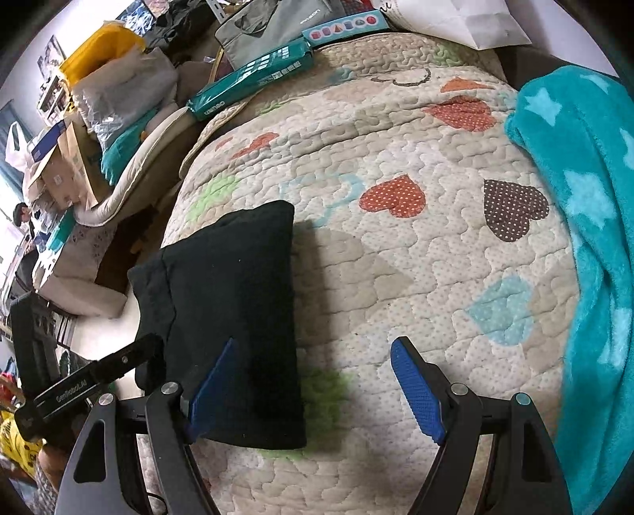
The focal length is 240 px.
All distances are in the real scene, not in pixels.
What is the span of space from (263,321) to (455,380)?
0.437ft

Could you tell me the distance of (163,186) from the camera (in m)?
0.59

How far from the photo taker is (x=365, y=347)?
0.17m

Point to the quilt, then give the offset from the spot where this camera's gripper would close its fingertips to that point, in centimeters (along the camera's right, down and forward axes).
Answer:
(416, 246), offset (8.4, -5.9, 6.0)

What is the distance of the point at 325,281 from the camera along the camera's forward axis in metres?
0.20

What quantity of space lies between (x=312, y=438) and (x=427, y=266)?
156 millimetres

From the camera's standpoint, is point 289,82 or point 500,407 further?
point 289,82

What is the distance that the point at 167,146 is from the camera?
47.4 centimetres

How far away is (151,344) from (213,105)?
1.814 ft

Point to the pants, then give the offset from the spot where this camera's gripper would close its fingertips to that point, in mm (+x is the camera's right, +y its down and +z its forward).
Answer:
[234,309], offset (-53, -12, 23)

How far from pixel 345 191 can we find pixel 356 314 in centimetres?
13.4

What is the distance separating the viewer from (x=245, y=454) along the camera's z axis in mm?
146

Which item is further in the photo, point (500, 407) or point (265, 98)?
point (265, 98)

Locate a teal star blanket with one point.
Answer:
[586, 197]

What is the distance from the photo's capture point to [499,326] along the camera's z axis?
0.13 m

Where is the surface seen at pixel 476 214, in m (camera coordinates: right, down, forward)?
(0.145, -0.052, 0.178)

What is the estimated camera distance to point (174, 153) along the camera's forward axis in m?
0.49

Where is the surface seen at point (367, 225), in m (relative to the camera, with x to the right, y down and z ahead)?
(0.049, -0.044, 0.216)

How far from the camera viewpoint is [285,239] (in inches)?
7.52

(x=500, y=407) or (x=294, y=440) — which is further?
(x=294, y=440)
